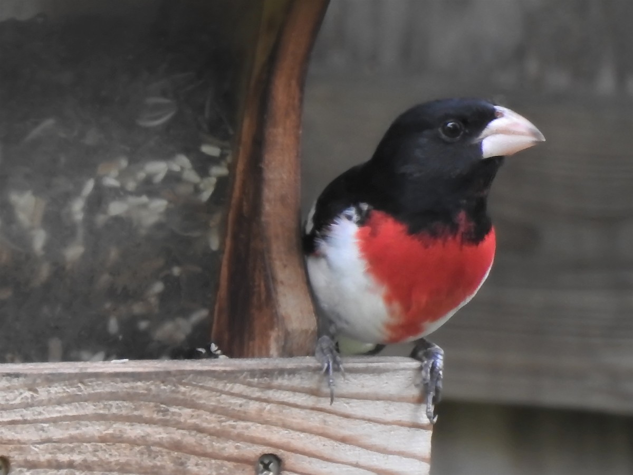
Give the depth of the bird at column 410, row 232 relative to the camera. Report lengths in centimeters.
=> about 47.8 cm
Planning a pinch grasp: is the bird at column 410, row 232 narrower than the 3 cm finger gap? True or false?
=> false
